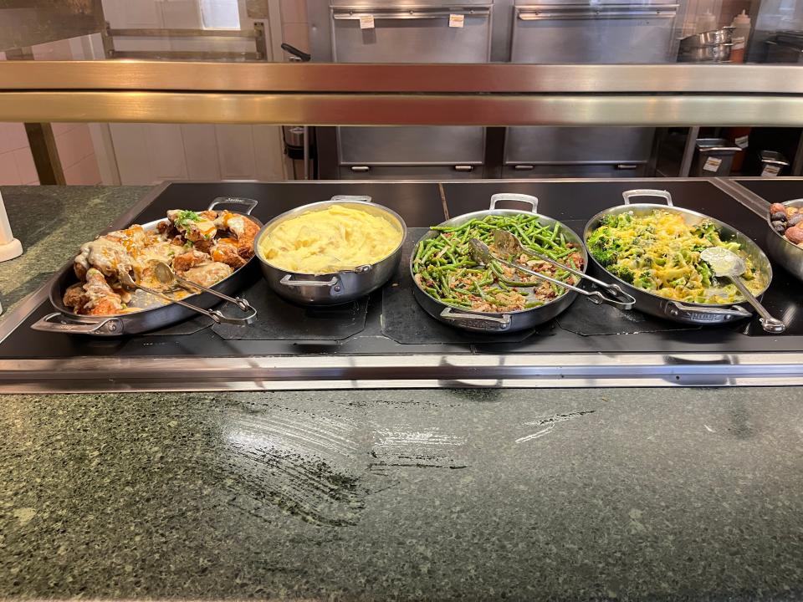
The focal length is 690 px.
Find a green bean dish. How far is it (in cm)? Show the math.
Position in the image: (494, 277)
Opposite edges: (412, 268), (581, 260)
Apparent size = sqrt((581 - 412)^2 + (268 - 260)^2) = 169 px
Real size: about 30.7 cm
Depth = focal length * real size / apparent size = 690 * 30.7 / 169 = 125.3 cm
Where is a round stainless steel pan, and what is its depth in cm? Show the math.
Position in the image: (141, 316)
Opposite edges: (34, 329), (252, 257)
Apparent size = sqrt((252 - 34)^2 + (329 - 257)^2) = 230 px
Real size: about 37.3 cm
Depth = focal length * real size / apparent size = 690 * 37.3 / 230 = 111.9 cm
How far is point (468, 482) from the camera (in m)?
0.950
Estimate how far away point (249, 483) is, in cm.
95.1
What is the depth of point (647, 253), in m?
1.253
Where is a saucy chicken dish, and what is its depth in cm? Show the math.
Position in the image: (166, 244)
Opposite edges: (67, 289), (258, 226)
Apparent size = sqrt((258 - 67)^2 + (289 - 226)^2) = 201 px
Real size: about 37.0 cm
Depth = focal length * real size / apparent size = 690 * 37.0 / 201 = 127.0 cm
